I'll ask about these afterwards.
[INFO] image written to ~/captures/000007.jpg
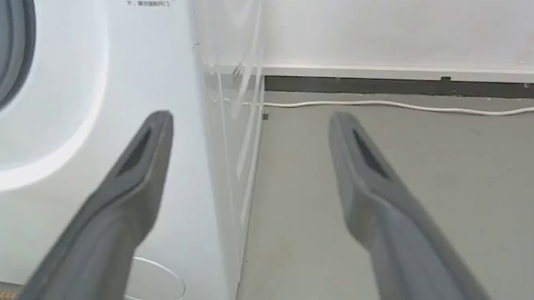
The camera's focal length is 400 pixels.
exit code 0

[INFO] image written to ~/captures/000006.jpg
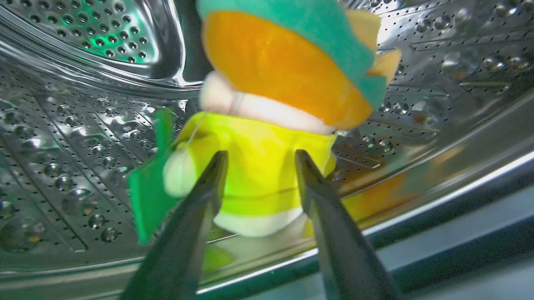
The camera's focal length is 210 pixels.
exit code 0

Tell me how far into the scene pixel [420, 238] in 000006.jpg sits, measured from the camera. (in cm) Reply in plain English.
Close to 9.9 centimeters.
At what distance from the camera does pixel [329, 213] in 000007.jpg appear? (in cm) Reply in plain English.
Depth: 69.3 centimeters.
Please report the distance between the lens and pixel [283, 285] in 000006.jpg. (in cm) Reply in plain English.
Close to 10.5 centimeters.
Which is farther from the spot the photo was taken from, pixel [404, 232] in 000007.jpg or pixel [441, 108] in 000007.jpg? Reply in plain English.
Pixel [441, 108] in 000007.jpg sits farther back.
